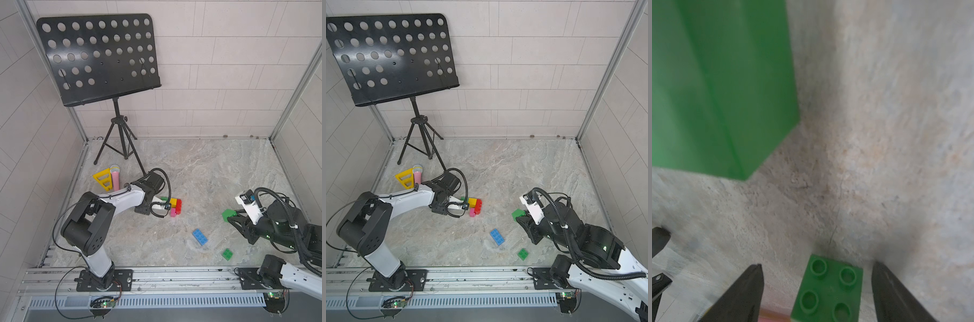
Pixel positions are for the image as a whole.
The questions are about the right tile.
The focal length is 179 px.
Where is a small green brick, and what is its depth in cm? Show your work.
Location: (829, 287)
Opposite edges: (799, 287), (860, 294)
Span in the image = sqrt((860 - 799)^2 + (294 - 287)^2) = 61 px
Actual span: about 2.9 cm
Distance = focal length * actual span / span in the image = 179 * 2.9 / 61 = 8.5 cm
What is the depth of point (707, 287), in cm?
24.4
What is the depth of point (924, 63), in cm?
4.1
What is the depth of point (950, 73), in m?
0.04
